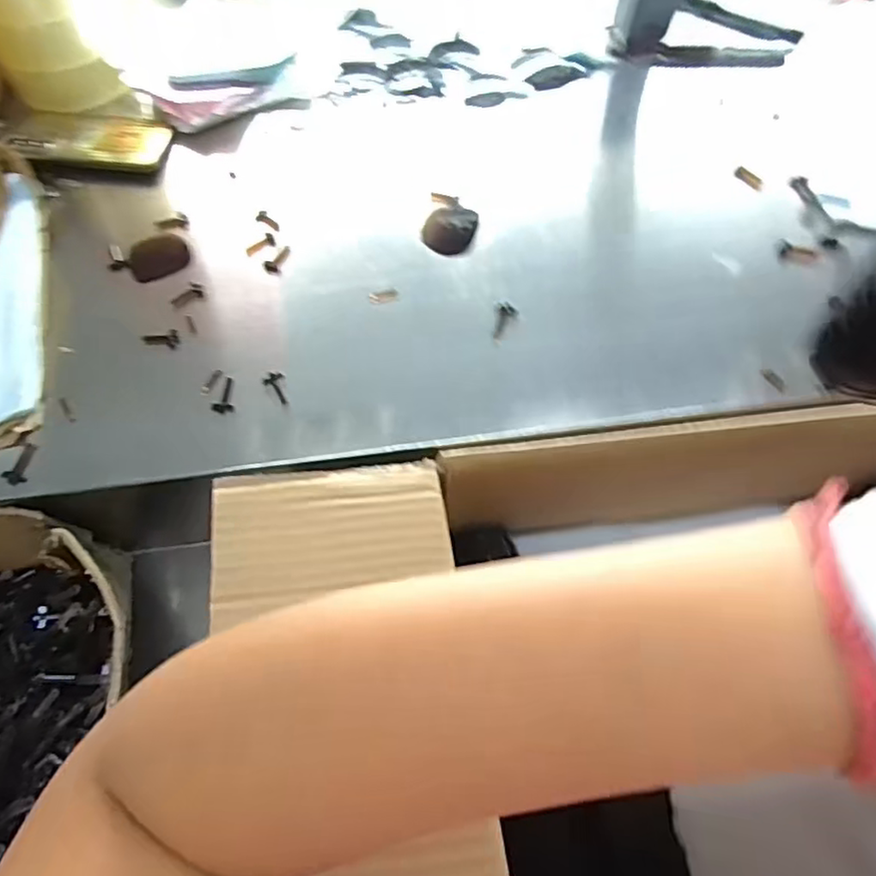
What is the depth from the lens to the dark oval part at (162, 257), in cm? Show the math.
Opposite edges: (128, 270), (188, 243)
True size parallel to the image plane ≈ 5.6 cm
Size in pixels = √((188 - 128)² + (270 - 243)²) = 66 px
Focal length ≈ 640 px
Distance = focal length · true size / size in pixels = 640 · 5.6 / 66 = 54.3 cm
